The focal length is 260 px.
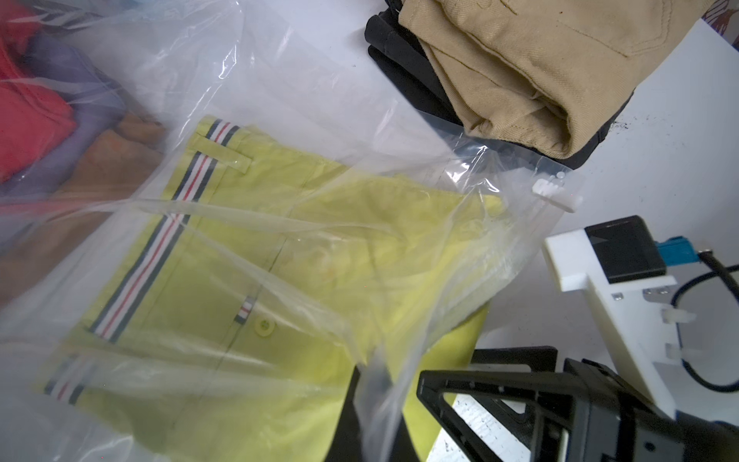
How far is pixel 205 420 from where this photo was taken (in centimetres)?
17.5

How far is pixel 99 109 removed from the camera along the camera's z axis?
0.732 ft

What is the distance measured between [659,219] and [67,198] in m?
0.545

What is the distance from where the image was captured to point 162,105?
29.0 centimetres

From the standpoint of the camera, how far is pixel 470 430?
0.444ft

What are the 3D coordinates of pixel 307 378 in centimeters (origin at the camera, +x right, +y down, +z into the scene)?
(-4.3, 10.1, 18.3)

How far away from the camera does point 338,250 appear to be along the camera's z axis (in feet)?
0.664

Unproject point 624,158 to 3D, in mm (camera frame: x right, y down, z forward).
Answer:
(268, -66, 270)

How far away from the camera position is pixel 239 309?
0.197 metres

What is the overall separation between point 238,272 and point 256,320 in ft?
0.124

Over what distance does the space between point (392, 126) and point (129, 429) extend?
1.031 ft

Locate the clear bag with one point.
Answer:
(321, 99)

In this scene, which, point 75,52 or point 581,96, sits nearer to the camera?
point 581,96

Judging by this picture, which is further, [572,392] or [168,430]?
[168,430]

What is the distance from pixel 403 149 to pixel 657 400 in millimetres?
236

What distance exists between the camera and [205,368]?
183mm

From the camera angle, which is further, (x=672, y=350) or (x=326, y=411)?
(x=326, y=411)

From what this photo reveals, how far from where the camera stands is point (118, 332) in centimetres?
18.5
